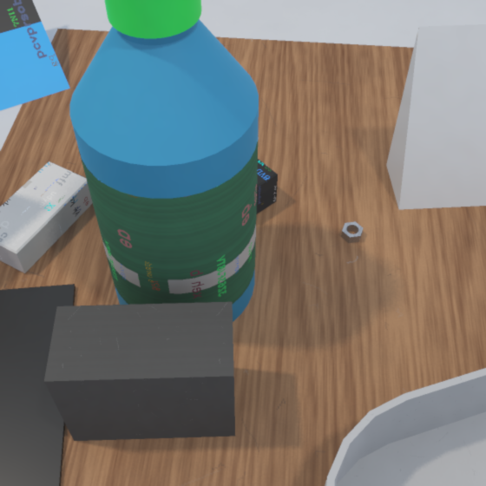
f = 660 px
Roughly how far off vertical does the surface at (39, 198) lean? 90°
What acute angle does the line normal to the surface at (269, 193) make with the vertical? 90°
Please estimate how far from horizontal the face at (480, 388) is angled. 90°
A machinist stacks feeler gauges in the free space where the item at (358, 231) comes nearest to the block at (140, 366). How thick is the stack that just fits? 0.092 metres
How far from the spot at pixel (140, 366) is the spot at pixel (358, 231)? 0.148 metres
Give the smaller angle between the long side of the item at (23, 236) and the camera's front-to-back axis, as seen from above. 30°
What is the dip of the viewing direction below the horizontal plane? 51°
